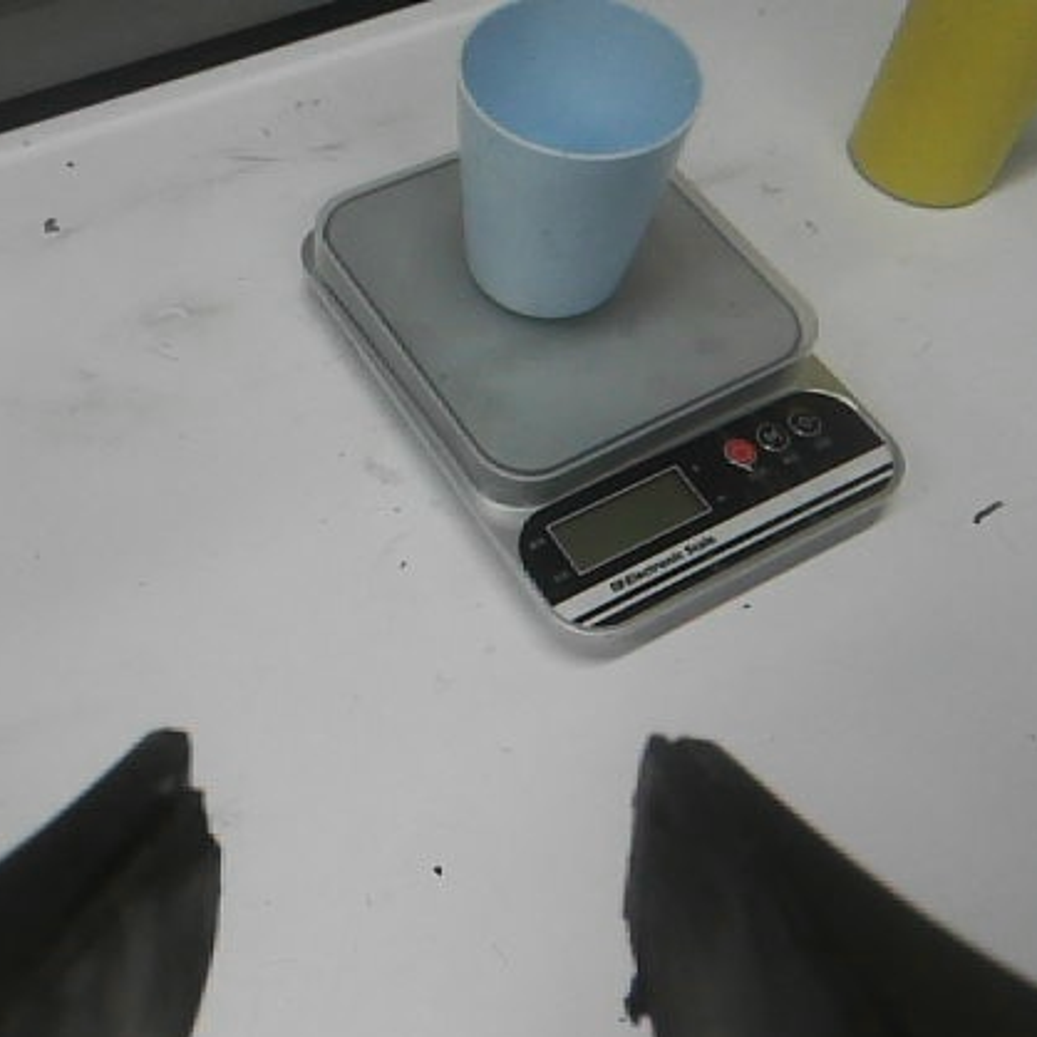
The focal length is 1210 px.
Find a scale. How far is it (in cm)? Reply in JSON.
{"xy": [653, 452], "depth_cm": 41.8}
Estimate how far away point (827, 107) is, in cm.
55.9
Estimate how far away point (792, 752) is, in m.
0.386
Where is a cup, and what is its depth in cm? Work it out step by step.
Position in the image: (576, 88)
Opposite edges: (460, 158), (676, 158)
Size in pixels = 676 − 460 = 216 px
Physical size ≈ 6.7 cm
Depth = focal length × physical size / size in pixels = 1210 × 6.7 / 216 = 37.5 cm
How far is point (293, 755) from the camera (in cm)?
37.6
